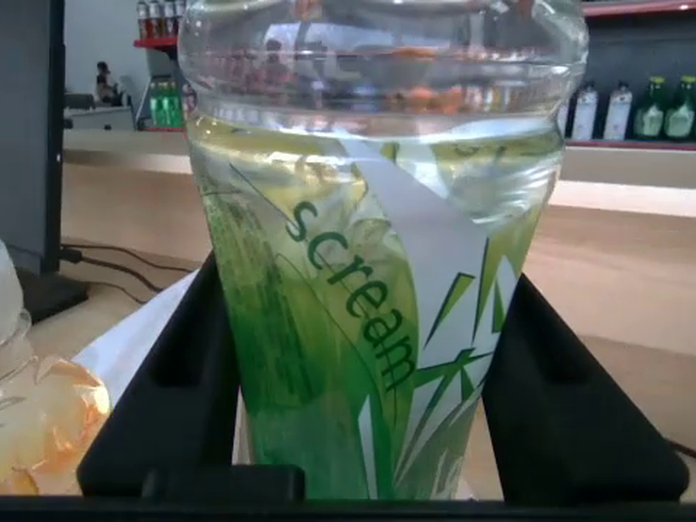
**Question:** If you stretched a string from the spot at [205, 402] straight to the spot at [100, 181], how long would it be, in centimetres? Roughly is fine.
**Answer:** I'd say 68 cm.

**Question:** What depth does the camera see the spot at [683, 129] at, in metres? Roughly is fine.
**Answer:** Looks like 1.62 m.

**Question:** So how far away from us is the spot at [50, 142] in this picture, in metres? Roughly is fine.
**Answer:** The spot at [50, 142] sits about 0.37 m away.

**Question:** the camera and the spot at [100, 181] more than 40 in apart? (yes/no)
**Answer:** no

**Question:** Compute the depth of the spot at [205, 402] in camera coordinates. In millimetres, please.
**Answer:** It's 78 mm away.

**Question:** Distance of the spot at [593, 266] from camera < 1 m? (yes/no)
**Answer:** yes

